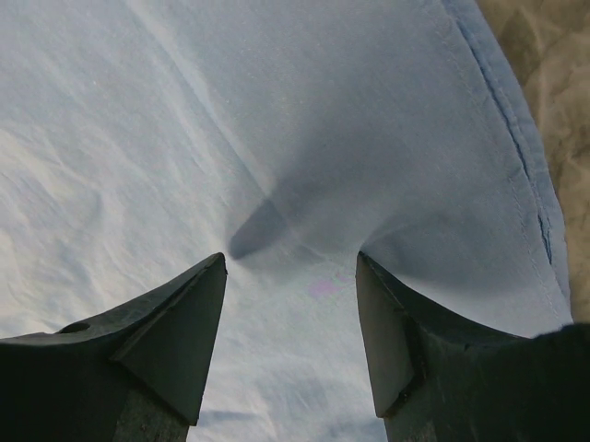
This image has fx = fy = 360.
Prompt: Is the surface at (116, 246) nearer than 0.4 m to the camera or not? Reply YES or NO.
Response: YES

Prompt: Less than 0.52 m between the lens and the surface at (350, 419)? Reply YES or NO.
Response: YES

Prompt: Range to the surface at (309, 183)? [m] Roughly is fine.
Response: 0.14 m.

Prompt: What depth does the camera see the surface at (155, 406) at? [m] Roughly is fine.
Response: Roughly 0.08 m.

